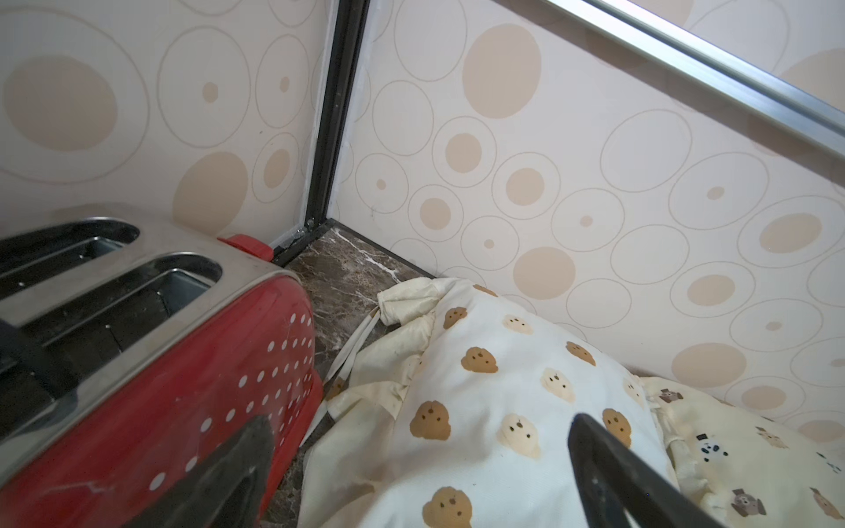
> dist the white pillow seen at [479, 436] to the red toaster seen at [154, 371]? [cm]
23.9 centimeters.
